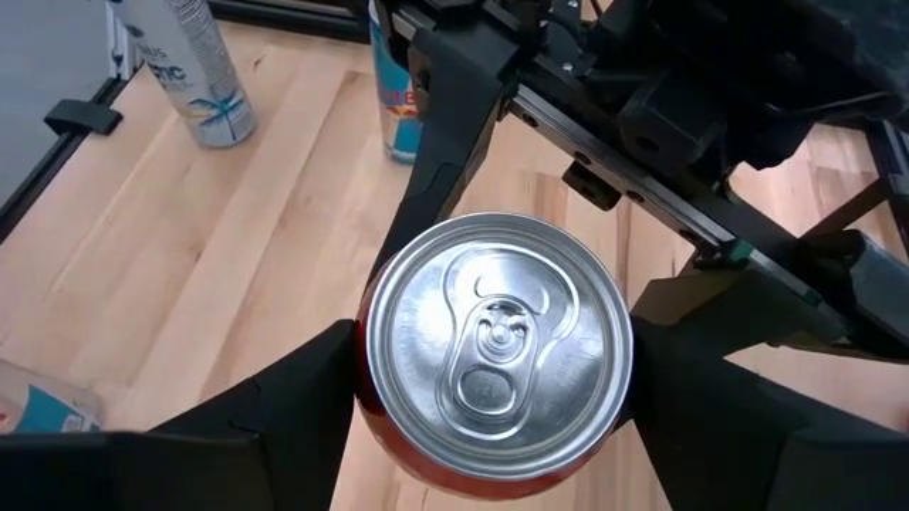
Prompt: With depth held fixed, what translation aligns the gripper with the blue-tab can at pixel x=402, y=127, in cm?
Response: Left: 4.9 cm and up: 2.4 cm.

